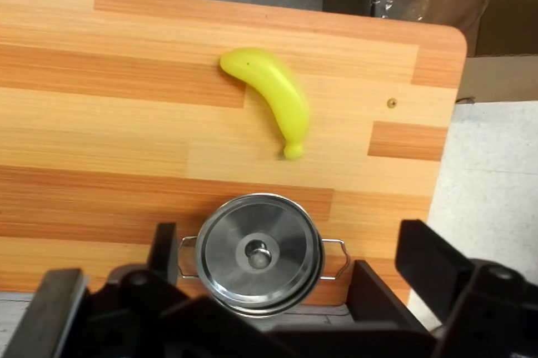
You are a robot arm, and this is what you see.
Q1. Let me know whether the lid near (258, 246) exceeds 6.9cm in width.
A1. yes

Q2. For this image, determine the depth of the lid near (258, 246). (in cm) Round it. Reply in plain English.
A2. The lid near (258, 246) is at a depth of 34cm.

